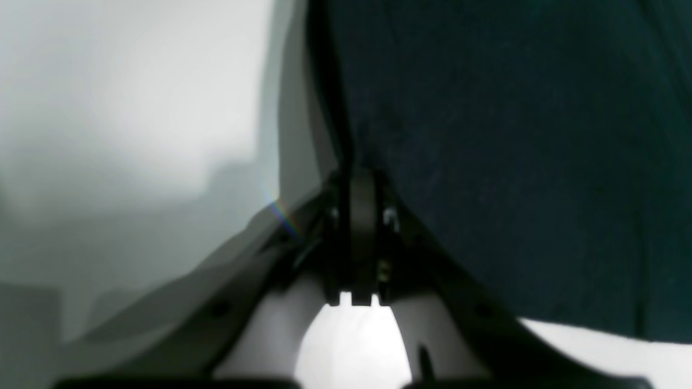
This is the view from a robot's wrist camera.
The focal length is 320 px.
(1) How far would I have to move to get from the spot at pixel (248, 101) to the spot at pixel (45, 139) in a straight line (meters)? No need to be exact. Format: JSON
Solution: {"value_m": 0.06}
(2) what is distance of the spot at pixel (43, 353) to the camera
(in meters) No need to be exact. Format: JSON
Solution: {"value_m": 0.09}
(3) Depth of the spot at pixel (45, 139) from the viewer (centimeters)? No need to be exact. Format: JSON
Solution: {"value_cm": 9}
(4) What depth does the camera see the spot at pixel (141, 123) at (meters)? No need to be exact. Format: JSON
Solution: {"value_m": 0.10}
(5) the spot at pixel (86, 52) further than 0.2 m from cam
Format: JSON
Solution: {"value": false}
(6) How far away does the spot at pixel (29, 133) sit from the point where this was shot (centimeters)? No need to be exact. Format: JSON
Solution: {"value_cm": 9}
